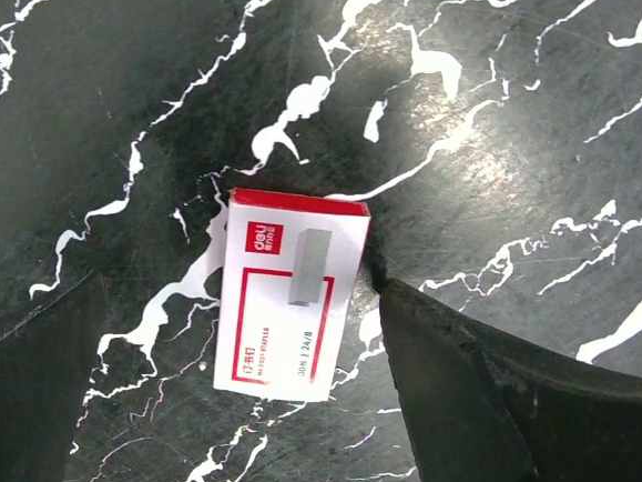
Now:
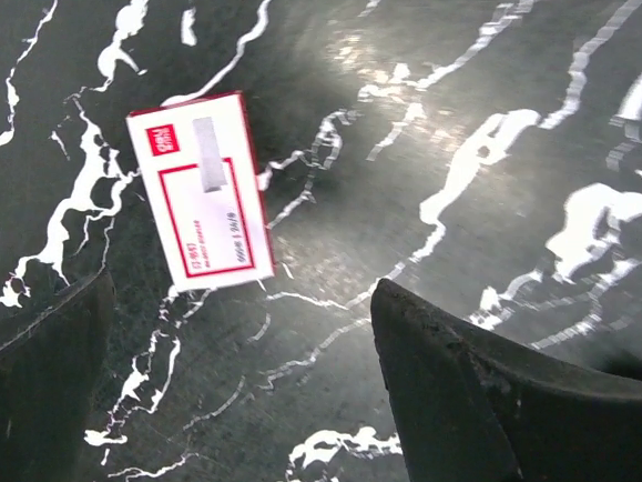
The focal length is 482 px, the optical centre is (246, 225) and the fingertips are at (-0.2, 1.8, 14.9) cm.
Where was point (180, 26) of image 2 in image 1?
[365, 117]
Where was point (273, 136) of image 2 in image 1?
[438, 253]
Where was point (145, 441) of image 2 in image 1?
out of view
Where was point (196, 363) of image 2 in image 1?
[280, 461]
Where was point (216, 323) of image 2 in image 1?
[314, 427]
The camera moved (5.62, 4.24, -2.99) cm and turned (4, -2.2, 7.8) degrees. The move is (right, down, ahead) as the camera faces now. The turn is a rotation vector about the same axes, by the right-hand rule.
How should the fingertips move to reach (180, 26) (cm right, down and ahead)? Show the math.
Same point in image 1: (365, 117)
Lens distortion: small
Without the rotation = (365, 117) rotated by (-4, 2.2, -7.8) degrees = (369, 135)
Shift in x = 369 - 180 = 189 px
Pixels from centre = 369 - 246 = 123 px
Depth = (focal length * move right - pixels from centre * move ahead) / shift = (482 * 5.62 - 123 * (-2.99)) / 189 = (2708.84 - (-367.77)) / 189 = 3076.61 / 189 = 16.3 cm
Right of the camera = (x - centre x) * depth / focal length = (180 - 246) * 16.3 / 482 = -2.2 cm
Down from the camera = (y - centre y) * depth / focal length = (26 - 225) * 16.3 / 482 = -6.7 cm
Offset = (right, down, depth) - fingertips = (-2.2, -6.7, 16.3) - (-0.2, 1.8, 14.9) = (-2.0, -8.5, 1.4) cm
Is that point where the fingertips would close? no
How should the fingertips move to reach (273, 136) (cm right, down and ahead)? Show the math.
Same point in image 1: (438, 253)
Lens distortion: small
Without the rotation = (438, 253) rotated by (-4, 2.2, -7.8) degrees = (465, 259)
Shift in x = 465 - 273 = 192 px
Pixels from centre = 465 - 246 = 219 px
Depth = (focal length * move right - pixels from centre * move ahead) / shift = (482 * 5.62 - 219 * (-2.99)) / 192 = (2708.84 - (-654.81)) / 192 = 3363.65 / 192 = 17.5 cm
Right of the camera = (x - centre x) * depth / focal length = (273 - 246) * 17.5 / 482 = 1.0 cm
Down from the camera = (y - centre y) * depth / focal length = (136 - 225) * 17.5 / 482 = -3.2 cm
Offset = (right, down, depth) - fingertips = (1.0, -3.2, 17.5) - (-0.2, 1.8, 14.9) = (1.2, -5.0, 2.6) cm
Is that point where the fingertips would close? no
